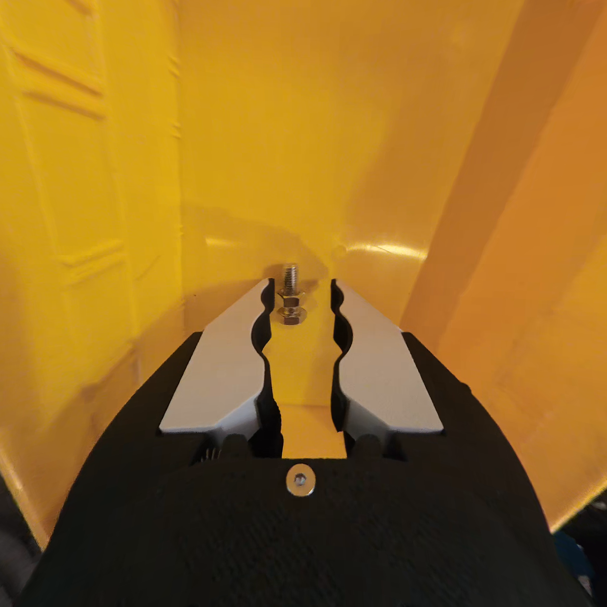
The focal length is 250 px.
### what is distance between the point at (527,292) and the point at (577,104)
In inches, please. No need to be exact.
3 in.

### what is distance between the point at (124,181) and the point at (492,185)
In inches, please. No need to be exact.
7 in.

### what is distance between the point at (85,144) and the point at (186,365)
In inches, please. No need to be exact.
3 in.

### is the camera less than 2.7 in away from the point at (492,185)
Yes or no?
No.

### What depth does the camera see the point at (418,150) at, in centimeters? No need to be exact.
14 cm.

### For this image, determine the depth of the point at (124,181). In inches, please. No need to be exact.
4 in.

